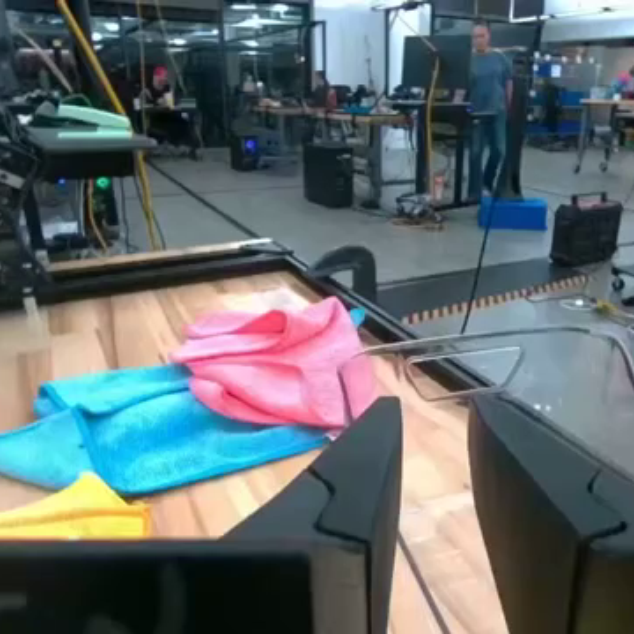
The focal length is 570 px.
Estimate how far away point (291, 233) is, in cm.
424.2
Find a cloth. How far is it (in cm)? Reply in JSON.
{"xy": [124, 428], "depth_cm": 39.3}
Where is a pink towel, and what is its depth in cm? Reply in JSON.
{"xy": [265, 358], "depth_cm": 47.5}
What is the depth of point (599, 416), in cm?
208.8
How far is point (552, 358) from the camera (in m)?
2.531
